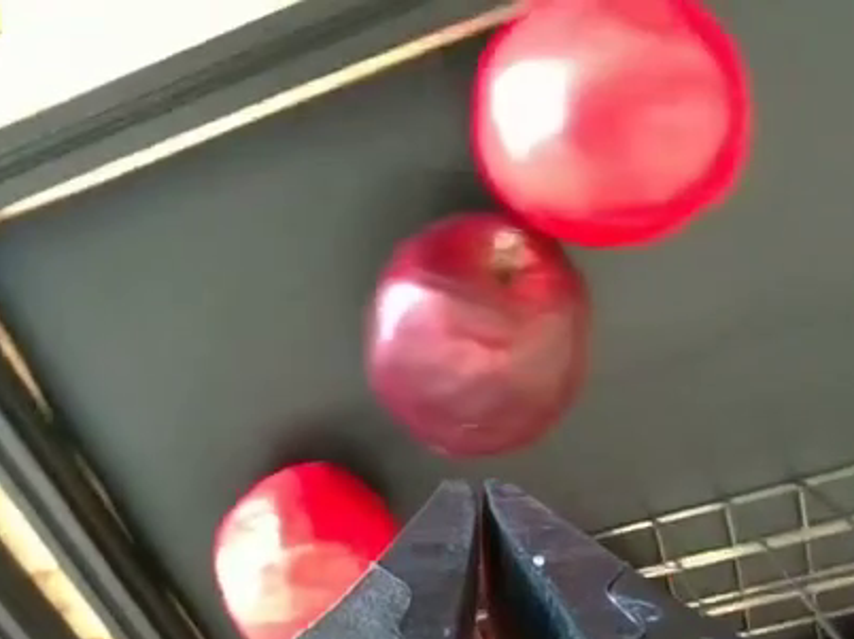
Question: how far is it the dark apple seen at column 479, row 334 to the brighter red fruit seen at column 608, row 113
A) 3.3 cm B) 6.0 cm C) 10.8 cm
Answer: B) 6.0 cm

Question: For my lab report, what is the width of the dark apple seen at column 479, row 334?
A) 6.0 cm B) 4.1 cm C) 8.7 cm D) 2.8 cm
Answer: A) 6.0 cm

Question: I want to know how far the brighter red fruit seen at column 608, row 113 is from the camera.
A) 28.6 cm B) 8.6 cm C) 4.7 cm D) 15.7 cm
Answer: D) 15.7 cm

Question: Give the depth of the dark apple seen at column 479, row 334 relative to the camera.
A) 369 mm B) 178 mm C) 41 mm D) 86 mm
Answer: B) 178 mm

